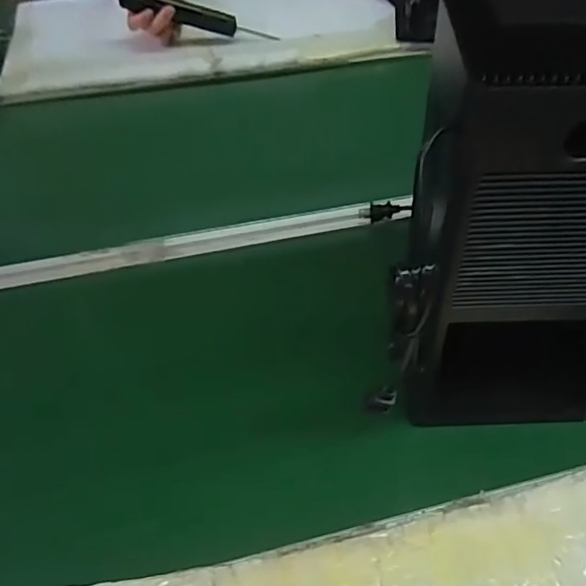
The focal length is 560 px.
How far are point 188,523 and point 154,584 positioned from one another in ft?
1.08

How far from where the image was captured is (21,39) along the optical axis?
3.913 ft

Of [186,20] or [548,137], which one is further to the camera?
[186,20]

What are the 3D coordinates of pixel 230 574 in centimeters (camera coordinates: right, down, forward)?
(-5.3, 24.2, 44.7)

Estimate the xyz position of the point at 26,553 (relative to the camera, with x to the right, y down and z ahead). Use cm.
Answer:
(-30.8, 30.8, 64.0)

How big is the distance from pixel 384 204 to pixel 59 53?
718 mm

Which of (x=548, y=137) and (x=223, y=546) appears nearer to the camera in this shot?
(x=548, y=137)

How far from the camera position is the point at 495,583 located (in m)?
0.42

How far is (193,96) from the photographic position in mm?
1039

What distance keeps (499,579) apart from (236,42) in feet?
3.34

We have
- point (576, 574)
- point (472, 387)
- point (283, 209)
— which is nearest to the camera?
point (576, 574)

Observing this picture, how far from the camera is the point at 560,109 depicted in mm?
327

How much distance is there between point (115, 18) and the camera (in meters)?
1.17

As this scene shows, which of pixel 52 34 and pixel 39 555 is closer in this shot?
pixel 39 555

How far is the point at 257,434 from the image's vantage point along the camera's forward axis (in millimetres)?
813

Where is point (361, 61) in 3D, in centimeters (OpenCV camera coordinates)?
(13.9, -41.5, 113.8)

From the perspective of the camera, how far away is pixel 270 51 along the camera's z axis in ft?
3.60

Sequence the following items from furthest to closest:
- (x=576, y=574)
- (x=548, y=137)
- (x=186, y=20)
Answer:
(x=186, y=20) > (x=576, y=574) > (x=548, y=137)

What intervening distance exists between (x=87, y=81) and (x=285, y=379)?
64.2cm

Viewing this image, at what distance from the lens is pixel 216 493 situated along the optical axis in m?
0.78

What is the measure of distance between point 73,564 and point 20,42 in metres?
0.95

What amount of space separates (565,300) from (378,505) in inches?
17.95

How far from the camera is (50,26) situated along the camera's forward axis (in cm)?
117.5
